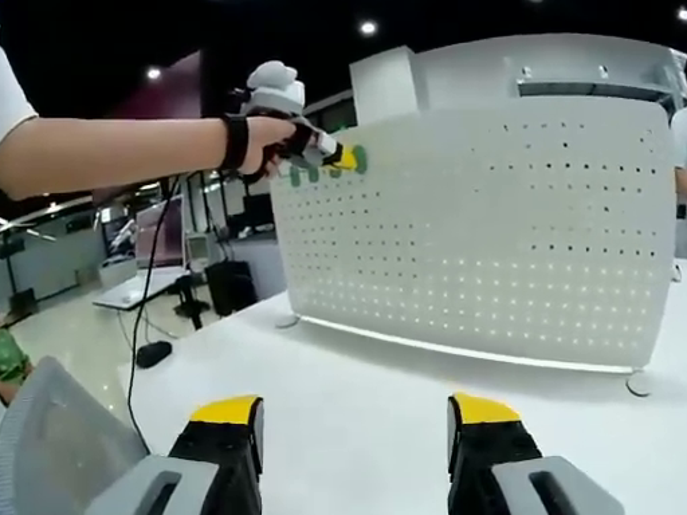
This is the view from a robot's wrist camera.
Measure the white table at pixel (364, 378) to the spot at pixel (415, 228), straight line.
a: 23 cm
b: 11 cm
Answer: a
How far off is the spot at pixel (588, 274) from the spot at pixel (291, 87)?
a: 44 cm
b: 23 cm
c: 12 cm
Answer: a
Tell me how far into the scene the white table at pixel (364, 378) sits, measured from the camera.
a: 82 cm
b: 39 cm
c: 174 cm
d: 368 cm
Answer: b
Give me the depth of the spot at pixel (372, 102).
a: 755 cm
b: 157 cm
c: 447 cm
d: 265 cm
Answer: d
what depth is the spot at pixel (588, 274) at
a: 43 cm
b: 26 cm
c: 16 cm
Answer: b
Guess how far the spot at pixel (498, 366) is from the lens.
a: 17 cm
b: 35 cm
Answer: b
Let me check the distance from the spot at pixel (321, 225) to the spot at pixel (372, 102).
a: 482 cm
b: 266 cm
Answer: b
Estimate how far from the lens the spot at pixel (321, 225) is.
a: 235 cm
b: 143 cm
c: 53 cm
d: 87 cm
Answer: c
